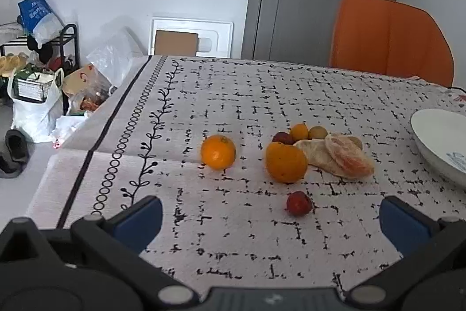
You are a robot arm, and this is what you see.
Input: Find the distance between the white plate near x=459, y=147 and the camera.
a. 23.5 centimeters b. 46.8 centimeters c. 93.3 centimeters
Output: b.
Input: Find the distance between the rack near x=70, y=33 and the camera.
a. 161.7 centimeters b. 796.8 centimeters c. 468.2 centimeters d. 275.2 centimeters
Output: a.
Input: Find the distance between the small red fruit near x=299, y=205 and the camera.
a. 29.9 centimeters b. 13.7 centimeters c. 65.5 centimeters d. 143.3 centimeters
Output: a.
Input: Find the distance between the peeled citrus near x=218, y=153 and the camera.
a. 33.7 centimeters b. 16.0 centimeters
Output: a.
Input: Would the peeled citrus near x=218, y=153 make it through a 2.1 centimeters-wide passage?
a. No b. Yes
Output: a.
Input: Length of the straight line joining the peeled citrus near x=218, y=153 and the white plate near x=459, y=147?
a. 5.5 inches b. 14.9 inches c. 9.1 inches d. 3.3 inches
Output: b.
